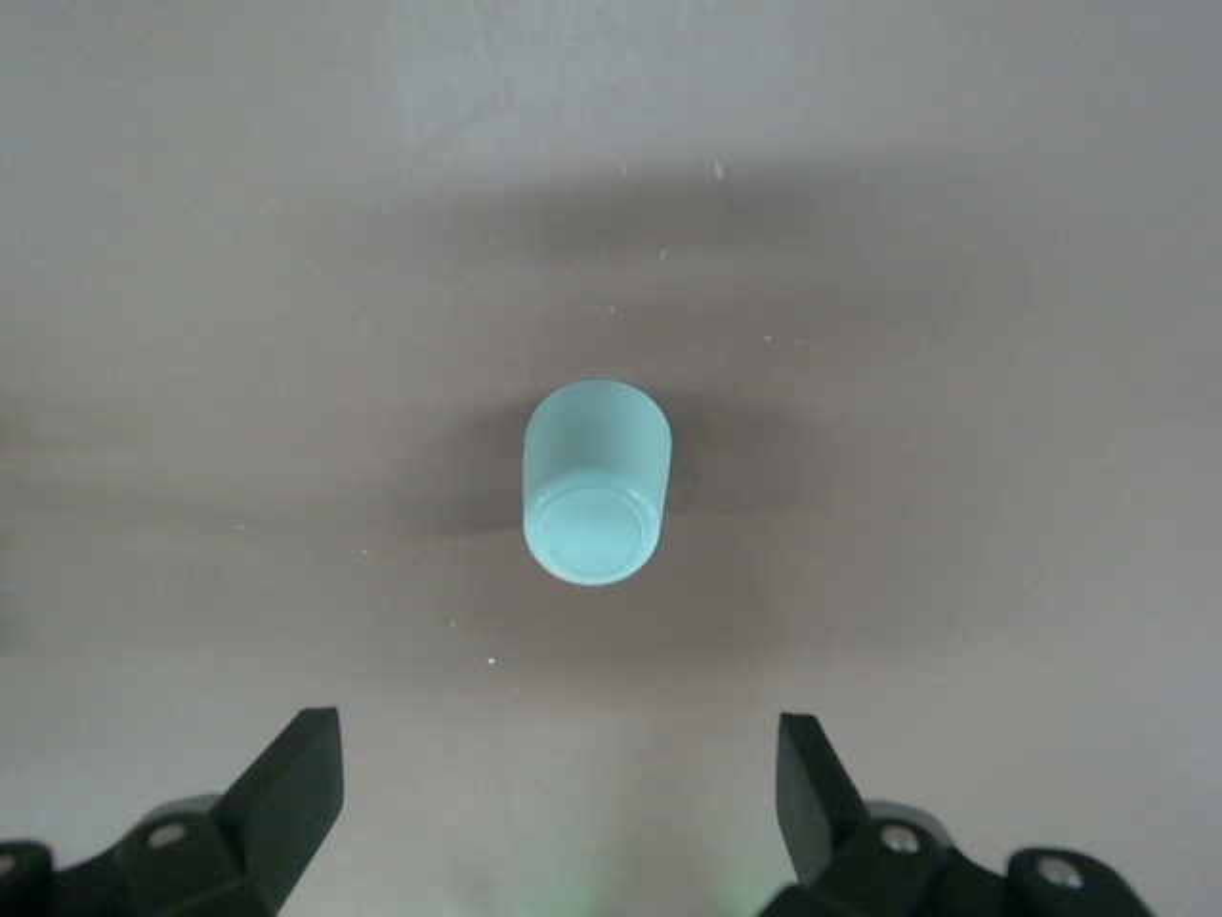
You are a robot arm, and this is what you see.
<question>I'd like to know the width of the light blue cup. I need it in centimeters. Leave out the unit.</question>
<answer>6.3</answer>
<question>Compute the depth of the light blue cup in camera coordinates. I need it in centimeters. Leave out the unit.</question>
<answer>30.4</answer>
